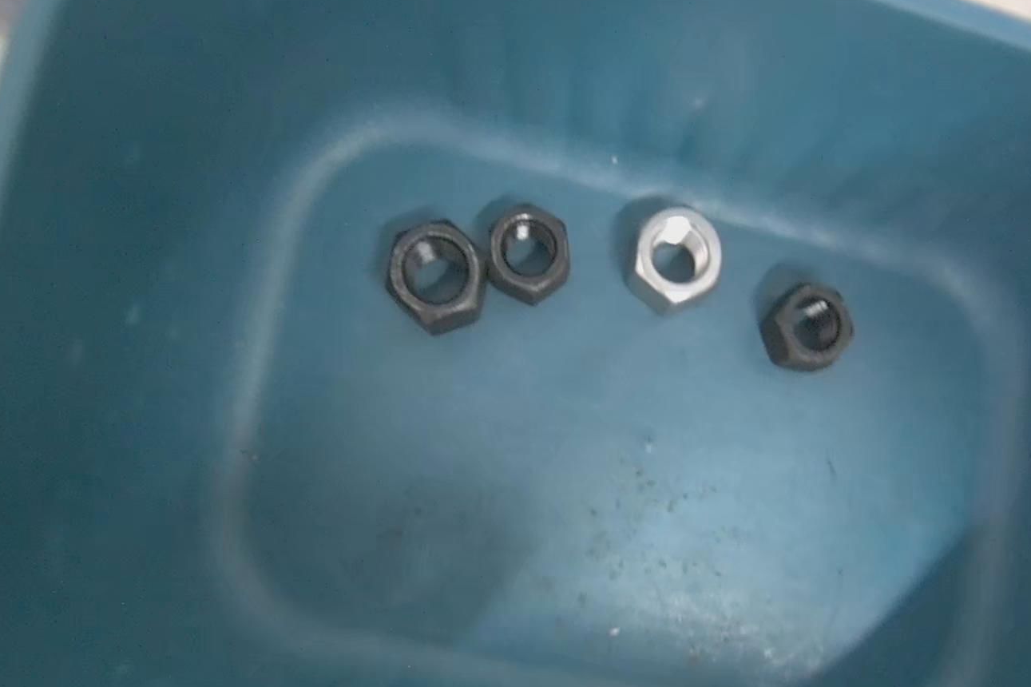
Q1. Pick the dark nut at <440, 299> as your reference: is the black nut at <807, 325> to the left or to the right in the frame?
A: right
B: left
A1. A

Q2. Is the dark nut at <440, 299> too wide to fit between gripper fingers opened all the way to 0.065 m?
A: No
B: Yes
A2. A

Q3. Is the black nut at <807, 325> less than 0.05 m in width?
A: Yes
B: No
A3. A

